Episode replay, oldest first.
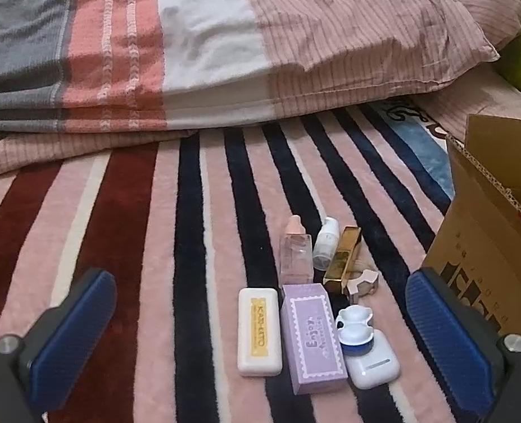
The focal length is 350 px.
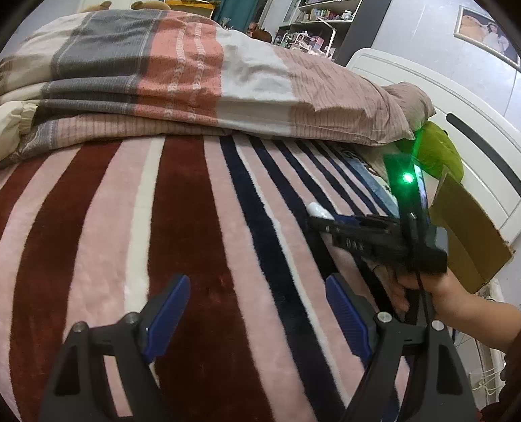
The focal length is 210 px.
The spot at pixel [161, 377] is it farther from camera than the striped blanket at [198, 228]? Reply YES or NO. NO
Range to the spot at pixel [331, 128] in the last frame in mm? 456mm
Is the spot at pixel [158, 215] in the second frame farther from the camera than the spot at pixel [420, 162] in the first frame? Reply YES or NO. NO
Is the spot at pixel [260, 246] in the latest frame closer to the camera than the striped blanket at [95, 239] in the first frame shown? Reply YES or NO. YES
